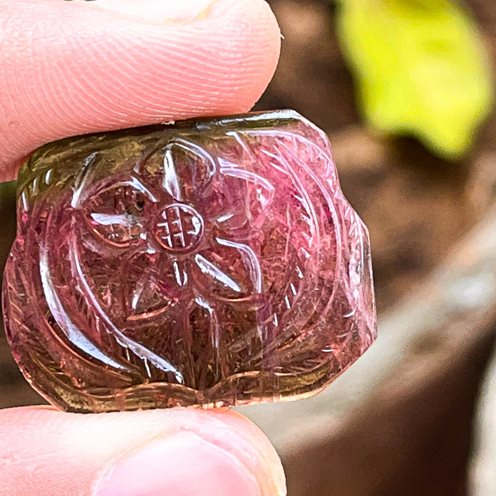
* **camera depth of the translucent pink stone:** 8.0 cm
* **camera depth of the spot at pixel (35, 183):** 8.1 cm
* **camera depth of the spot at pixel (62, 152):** 8.2 cm
